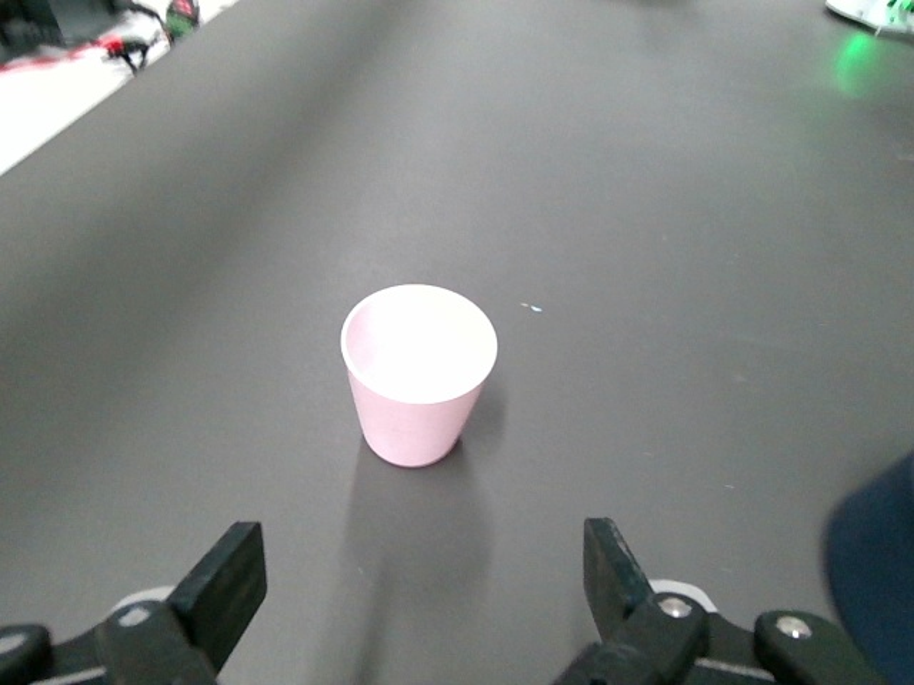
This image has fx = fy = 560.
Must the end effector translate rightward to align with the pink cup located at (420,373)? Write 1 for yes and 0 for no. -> 0
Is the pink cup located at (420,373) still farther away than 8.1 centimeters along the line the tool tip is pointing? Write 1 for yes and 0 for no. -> 1
